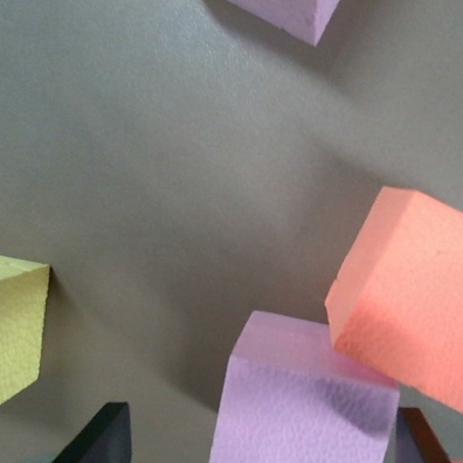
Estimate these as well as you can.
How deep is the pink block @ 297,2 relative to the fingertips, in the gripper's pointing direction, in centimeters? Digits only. 0.6
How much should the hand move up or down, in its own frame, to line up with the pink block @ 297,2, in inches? up by 6.0
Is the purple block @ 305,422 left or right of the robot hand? right
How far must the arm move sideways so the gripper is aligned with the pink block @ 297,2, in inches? right by 0.5
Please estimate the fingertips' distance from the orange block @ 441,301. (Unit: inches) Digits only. 3.1
